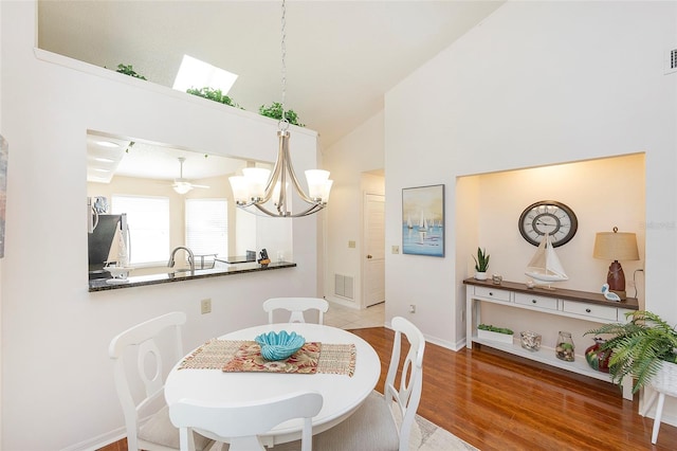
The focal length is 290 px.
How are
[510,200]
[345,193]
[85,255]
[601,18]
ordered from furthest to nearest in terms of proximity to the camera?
1. [345,193]
2. [510,200]
3. [601,18]
4. [85,255]

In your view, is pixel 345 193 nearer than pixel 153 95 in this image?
No

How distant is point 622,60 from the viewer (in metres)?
2.32

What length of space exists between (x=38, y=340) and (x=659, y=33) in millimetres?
4705

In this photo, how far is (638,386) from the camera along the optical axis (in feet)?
6.25

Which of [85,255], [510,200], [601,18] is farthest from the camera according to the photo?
[510,200]

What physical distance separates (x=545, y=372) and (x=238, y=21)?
434cm

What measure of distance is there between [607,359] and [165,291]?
3763 mm

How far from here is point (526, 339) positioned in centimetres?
306

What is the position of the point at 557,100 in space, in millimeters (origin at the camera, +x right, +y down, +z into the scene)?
(2006, -1146, 2650)

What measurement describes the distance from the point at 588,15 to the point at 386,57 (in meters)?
1.82

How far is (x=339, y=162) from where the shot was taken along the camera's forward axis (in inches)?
207

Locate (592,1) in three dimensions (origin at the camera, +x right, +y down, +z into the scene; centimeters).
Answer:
(215, -189, 245)

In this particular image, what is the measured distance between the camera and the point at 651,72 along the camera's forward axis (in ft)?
7.23

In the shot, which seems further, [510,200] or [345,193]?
[345,193]

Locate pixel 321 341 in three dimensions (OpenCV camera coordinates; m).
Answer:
(-0.10, 0.70, 1.74)

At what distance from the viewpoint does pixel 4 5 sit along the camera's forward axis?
5.20ft

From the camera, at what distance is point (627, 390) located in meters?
2.37

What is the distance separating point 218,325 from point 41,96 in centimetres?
196

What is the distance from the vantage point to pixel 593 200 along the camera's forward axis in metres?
2.89

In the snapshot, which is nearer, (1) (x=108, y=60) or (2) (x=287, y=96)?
(1) (x=108, y=60)

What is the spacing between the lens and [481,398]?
2.41 meters

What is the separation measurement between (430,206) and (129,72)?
315 centimetres
